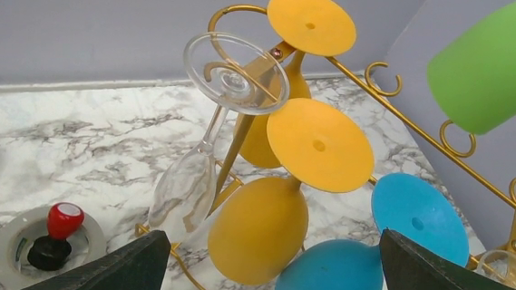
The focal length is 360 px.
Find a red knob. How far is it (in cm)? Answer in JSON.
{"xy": [64, 216], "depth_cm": 39.0}
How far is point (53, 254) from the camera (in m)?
0.404
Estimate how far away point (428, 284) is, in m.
0.100
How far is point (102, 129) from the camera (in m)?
0.549
